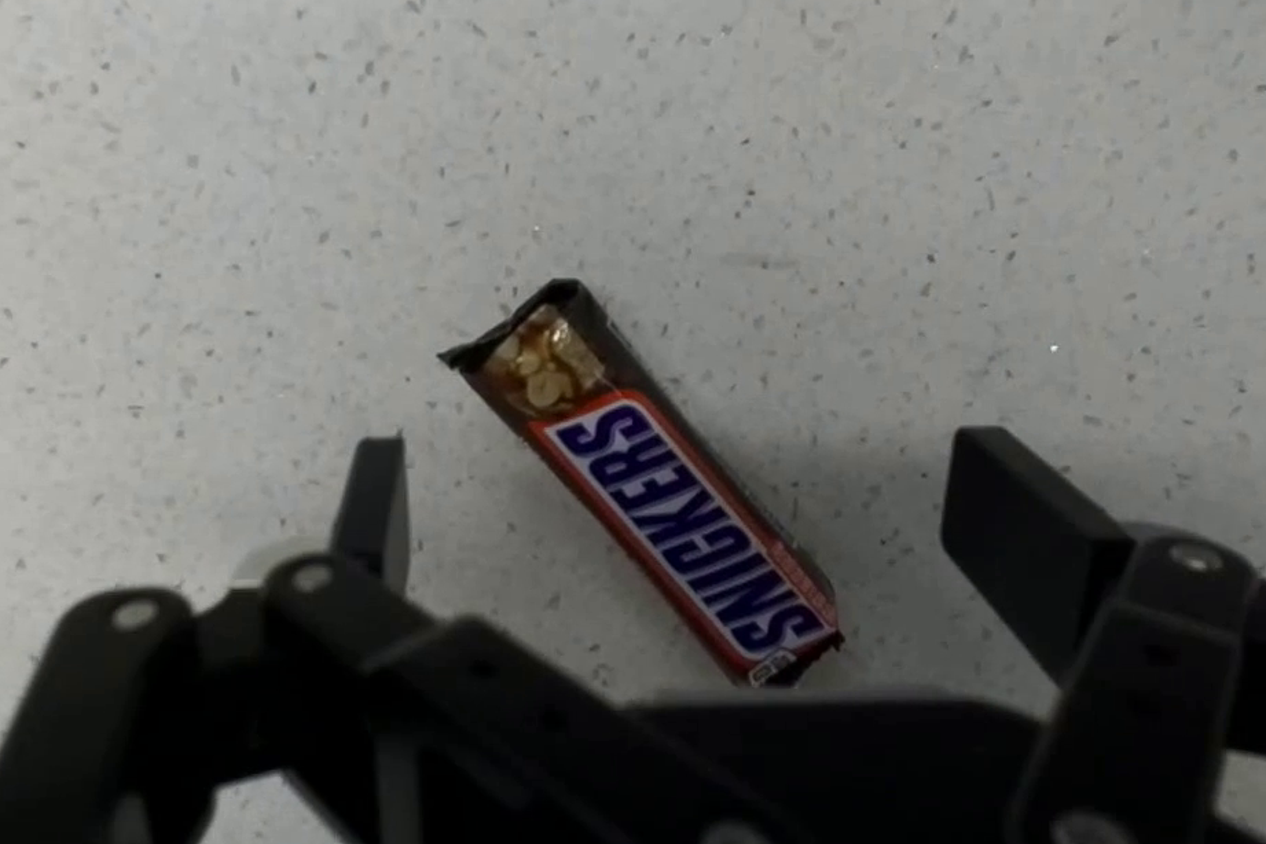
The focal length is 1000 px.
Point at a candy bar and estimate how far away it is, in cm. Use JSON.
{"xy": [554, 371], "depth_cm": 22.1}
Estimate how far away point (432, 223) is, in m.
0.237
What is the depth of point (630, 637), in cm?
25.5
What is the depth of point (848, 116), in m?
0.231
